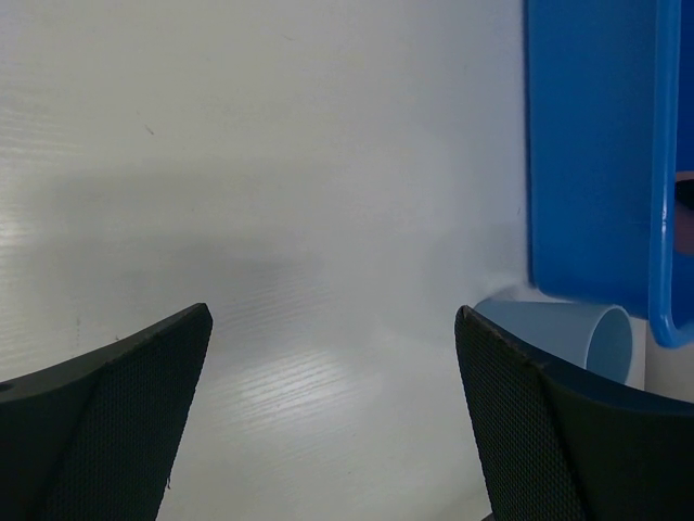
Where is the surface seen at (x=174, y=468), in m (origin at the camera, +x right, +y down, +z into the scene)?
(-0.113, 0.134, 0.277)

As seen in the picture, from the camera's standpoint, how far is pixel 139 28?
0.249 meters

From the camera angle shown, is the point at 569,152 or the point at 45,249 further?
the point at 569,152

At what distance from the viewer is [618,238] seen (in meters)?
0.381

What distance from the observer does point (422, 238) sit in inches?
15.43

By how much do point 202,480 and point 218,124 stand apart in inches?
9.44

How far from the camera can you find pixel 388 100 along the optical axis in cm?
35.8

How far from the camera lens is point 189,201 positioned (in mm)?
271

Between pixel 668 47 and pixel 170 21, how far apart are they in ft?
1.216

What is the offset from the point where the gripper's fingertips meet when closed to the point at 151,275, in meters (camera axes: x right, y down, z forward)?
(-0.115, -0.010, 0.112)

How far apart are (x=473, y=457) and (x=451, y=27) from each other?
1.432 feet

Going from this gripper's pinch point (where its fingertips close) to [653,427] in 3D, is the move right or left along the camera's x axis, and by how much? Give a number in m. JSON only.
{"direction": "right", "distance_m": 0.044}

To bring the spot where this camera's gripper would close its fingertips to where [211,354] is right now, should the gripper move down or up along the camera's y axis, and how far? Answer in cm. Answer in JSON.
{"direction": "down", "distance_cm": 4.4}

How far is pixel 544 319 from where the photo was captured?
0.366 meters

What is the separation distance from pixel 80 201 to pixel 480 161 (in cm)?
35.3

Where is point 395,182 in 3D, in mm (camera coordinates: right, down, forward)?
(42, -70, 368)

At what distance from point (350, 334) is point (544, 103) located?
0.315m

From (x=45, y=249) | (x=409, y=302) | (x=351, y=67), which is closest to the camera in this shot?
(x=45, y=249)

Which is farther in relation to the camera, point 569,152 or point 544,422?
point 569,152

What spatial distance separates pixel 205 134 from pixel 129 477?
0.745 feet

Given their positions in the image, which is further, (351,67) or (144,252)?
(351,67)

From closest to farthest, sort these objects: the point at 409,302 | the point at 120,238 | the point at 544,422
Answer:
the point at 544,422 < the point at 120,238 < the point at 409,302

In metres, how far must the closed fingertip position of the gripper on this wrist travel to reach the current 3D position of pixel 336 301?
0.192

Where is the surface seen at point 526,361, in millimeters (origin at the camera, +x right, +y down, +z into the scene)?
(40, 21, 93)

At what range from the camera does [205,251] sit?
0.279 meters

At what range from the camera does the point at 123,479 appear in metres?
0.092

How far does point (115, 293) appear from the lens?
251 millimetres
